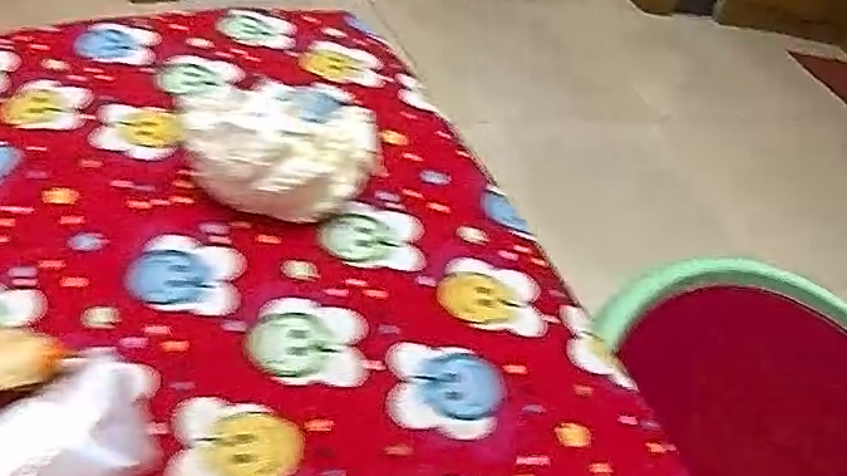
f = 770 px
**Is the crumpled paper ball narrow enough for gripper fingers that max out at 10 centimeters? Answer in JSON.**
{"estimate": true}

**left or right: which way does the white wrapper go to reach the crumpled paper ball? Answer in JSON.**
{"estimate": "right"}

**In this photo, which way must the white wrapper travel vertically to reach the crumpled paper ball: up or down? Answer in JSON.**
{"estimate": "up"}

